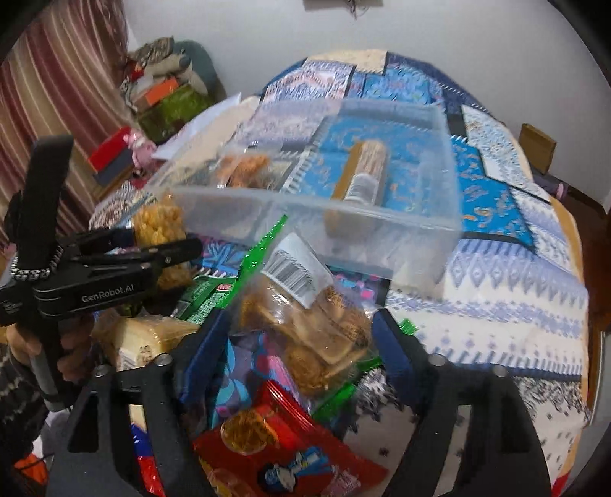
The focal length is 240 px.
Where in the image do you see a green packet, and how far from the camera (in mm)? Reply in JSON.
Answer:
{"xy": [206, 298], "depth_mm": 159}

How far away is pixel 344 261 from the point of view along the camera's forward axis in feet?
0.537

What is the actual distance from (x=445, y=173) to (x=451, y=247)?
0.148 ft

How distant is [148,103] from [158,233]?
1.475 m

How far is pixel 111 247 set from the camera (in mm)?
164

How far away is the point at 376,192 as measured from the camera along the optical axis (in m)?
0.170

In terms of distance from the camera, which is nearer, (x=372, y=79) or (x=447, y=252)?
(x=447, y=252)

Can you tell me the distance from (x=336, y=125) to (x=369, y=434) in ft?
1.114

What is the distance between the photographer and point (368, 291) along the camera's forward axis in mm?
161

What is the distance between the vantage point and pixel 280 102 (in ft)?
1.323

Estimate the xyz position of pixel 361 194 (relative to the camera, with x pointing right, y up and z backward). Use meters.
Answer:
(0.045, 0.043, -0.163)

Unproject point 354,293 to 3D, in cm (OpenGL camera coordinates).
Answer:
(3.9, -2.7, -16.2)

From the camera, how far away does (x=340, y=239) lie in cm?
14.1

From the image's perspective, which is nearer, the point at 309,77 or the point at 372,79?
the point at 372,79

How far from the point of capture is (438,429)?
41 mm

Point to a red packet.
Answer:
(283, 440)

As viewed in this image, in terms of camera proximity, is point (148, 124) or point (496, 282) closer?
point (496, 282)

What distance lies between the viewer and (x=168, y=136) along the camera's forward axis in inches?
50.90

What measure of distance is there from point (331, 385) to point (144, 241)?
18.3 centimetres
